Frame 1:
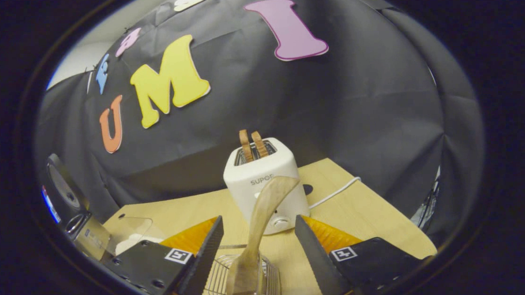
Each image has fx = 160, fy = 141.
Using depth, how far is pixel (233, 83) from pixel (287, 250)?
45.8 cm
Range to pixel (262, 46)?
33.7 cm
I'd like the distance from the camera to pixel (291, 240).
24.0 cm
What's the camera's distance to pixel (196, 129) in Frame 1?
45.0 cm
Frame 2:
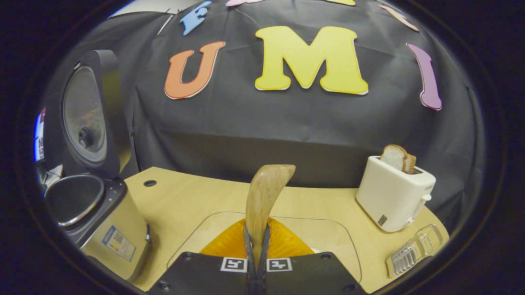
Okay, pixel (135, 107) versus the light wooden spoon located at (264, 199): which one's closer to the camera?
the light wooden spoon located at (264, 199)
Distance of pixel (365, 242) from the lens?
22.4 cm
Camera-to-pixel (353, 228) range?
28.1 cm
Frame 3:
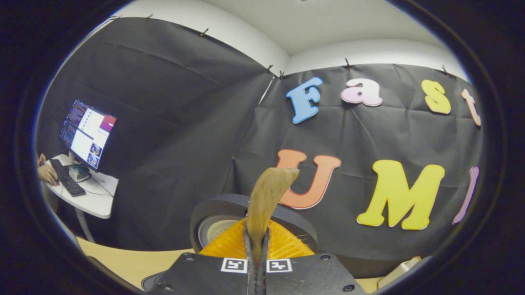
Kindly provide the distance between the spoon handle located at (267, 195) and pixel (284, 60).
240.8 cm
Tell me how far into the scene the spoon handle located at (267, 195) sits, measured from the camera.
10.7 cm
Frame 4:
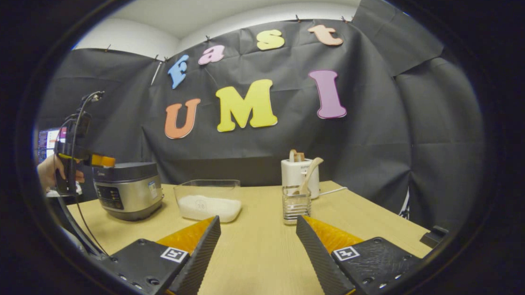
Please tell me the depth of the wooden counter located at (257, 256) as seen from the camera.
23.0 cm
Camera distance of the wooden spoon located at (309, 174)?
45.3 cm
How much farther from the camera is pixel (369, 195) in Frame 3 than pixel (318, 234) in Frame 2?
18.4 cm
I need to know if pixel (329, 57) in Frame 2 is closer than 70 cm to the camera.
yes
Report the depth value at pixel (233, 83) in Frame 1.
38.7 cm
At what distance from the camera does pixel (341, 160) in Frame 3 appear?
61.3 cm
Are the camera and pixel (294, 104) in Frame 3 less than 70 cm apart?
no
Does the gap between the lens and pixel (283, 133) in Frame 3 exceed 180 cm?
no
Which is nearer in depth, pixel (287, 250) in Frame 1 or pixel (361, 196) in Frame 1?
pixel (287, 250) in Frame 1
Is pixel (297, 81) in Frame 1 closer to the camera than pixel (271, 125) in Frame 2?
yes
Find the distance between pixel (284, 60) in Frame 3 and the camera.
195.6 cm
